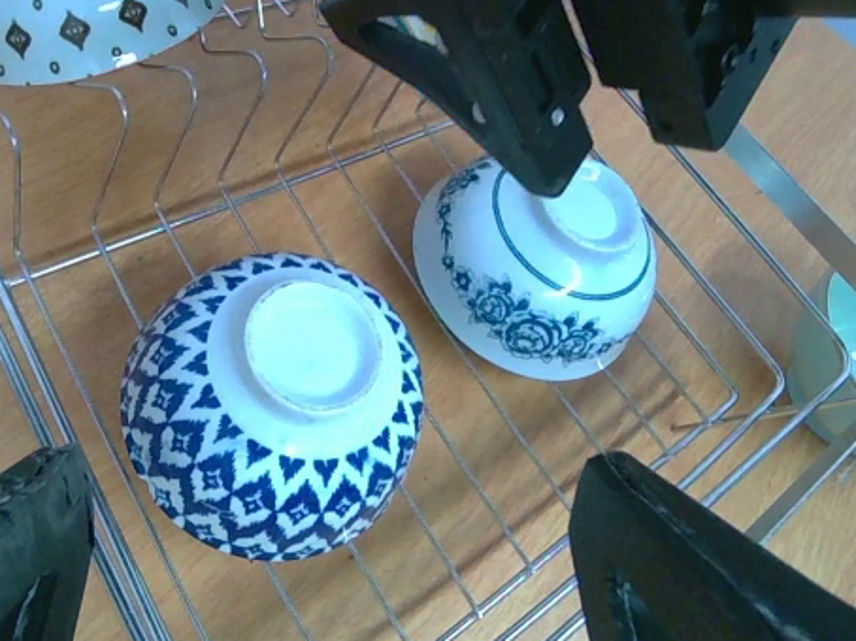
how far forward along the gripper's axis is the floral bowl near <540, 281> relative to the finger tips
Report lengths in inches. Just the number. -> 7.6
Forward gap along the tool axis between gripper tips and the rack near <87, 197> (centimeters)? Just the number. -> 24.5
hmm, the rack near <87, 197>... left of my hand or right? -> left
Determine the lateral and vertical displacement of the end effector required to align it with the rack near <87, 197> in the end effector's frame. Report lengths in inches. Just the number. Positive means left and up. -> (4.6, -2.6)
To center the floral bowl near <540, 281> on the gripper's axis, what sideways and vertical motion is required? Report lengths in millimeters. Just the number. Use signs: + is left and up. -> (-84, -79)
